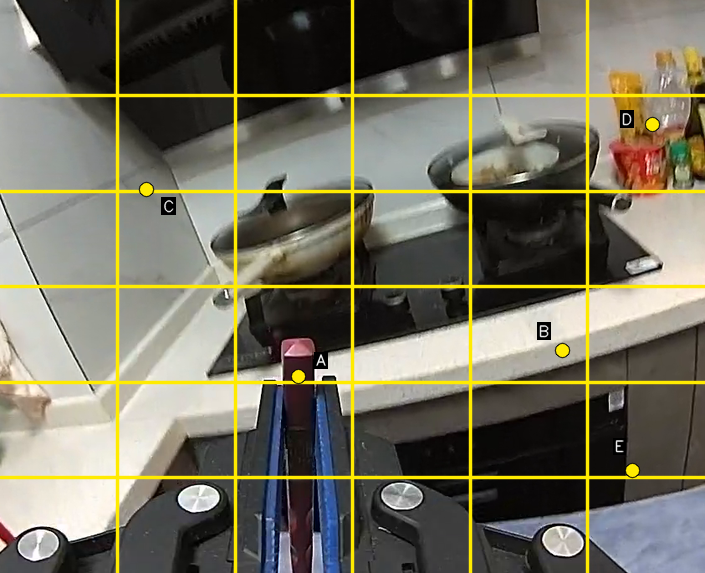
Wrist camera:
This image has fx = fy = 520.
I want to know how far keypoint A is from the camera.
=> 111 mm.
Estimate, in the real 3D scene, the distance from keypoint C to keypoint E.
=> 1119 mm.
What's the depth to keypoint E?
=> 731 mm.
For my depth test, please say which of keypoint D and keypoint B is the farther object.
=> Keypoint D.
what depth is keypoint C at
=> 1079 mm.
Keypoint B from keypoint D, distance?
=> 699 mm.
